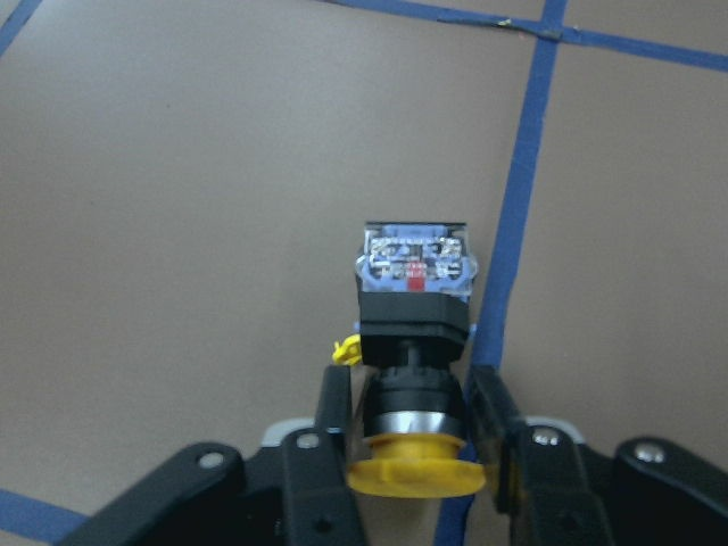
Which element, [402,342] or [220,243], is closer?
[402,342]

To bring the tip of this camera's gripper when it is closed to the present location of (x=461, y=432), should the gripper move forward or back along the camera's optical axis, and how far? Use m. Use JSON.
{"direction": "back", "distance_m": 0.019}

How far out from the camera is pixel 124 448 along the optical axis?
16.6 centimetres

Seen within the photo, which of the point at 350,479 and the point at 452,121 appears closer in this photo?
the point at 350,479

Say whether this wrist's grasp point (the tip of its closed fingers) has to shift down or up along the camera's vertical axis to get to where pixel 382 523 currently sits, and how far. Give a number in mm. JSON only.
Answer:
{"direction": "down", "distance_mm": 36}

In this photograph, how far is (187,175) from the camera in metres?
0.209

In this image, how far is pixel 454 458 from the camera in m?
0.138

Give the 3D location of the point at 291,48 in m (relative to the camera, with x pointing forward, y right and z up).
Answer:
(0.236, -0.036, 0.099)

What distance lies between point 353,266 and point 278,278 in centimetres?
2.7

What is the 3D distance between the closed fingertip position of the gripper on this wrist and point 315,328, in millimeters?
43

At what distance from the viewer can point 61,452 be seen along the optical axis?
16.6 centimetres

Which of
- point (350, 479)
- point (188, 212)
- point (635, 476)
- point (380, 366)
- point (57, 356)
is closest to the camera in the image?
point (635, 476)

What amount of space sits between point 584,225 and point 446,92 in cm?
8.0

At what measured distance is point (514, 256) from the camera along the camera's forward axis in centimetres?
19.0

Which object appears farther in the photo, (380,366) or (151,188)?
(151,188)

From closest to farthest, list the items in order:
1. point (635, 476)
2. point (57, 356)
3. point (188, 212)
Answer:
point (635, 476) < point (57, 356) < point (188, 212)

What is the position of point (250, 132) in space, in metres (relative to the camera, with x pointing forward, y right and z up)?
(0.217, -0.050, 0.056)

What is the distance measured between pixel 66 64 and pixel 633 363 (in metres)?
0.260

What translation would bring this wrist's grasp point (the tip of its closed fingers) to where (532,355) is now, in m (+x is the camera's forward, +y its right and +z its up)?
(0.016, 0.041, 0.011)

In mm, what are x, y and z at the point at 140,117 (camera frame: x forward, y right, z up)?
(221, -97, 64)

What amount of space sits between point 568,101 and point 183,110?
0.524 feet

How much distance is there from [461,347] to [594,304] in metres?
0.059

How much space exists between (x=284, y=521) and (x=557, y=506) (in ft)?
0.140

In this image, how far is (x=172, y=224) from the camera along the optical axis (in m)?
0.199

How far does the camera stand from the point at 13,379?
0.578 ft

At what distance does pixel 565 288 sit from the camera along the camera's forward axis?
18.5 centimetres

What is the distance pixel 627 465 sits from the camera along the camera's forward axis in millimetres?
103
